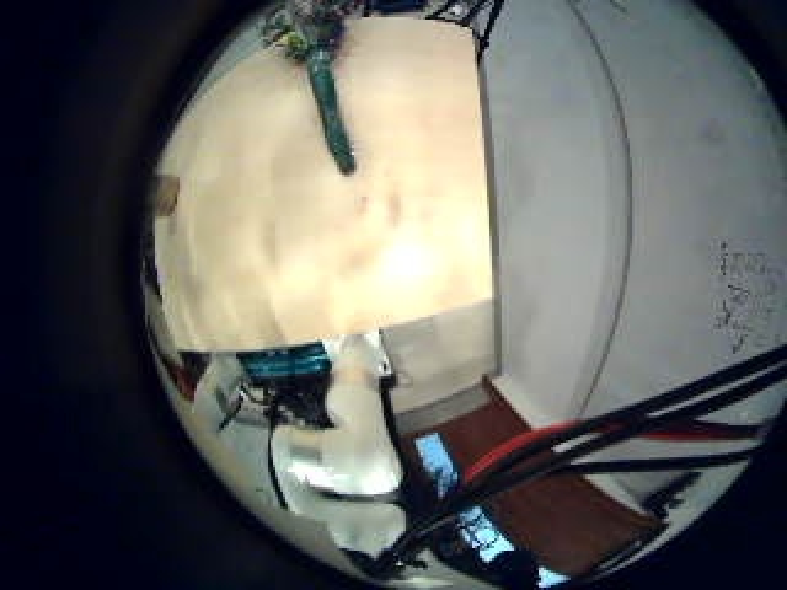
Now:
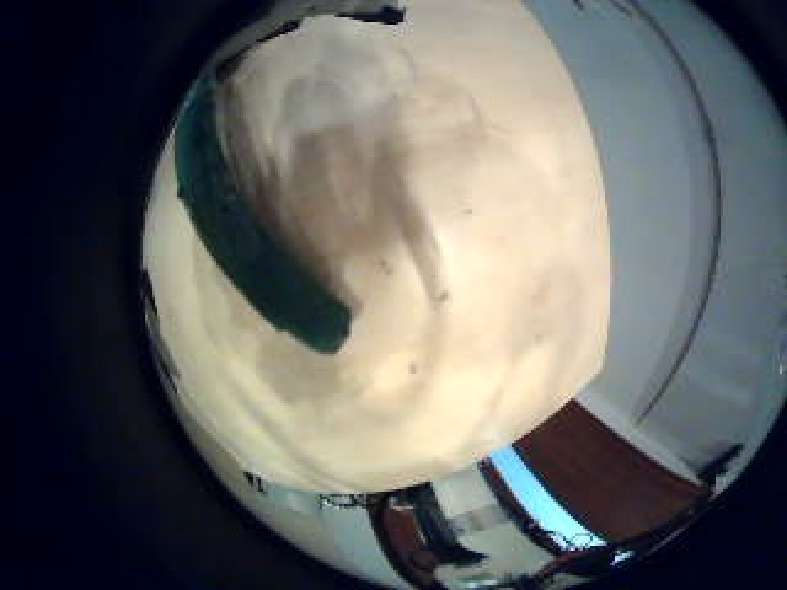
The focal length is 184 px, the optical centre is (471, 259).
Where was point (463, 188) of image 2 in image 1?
[406, 141]
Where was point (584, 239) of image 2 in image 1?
[461, 179]
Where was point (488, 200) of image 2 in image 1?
[413, 147]
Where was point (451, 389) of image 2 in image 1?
[375, 219]
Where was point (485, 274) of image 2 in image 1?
[405, 171]
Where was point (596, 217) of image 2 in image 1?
[473, 172]
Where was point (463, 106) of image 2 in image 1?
[415, 116]
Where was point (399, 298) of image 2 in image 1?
[372, 167]
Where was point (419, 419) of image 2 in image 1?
[354, 233]
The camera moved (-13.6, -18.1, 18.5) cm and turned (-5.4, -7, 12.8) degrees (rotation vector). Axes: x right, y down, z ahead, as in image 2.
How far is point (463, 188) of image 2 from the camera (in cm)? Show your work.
Same point in image 1: (406, 141)
Lens distortion: too large to triangulate
Estimated depth ≈ 11.6 cm
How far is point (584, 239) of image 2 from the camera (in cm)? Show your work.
Same point in image 1: (461, 179)
Lens distortion: too large to triangulate
Estimated depth ≈ 17.4 cm
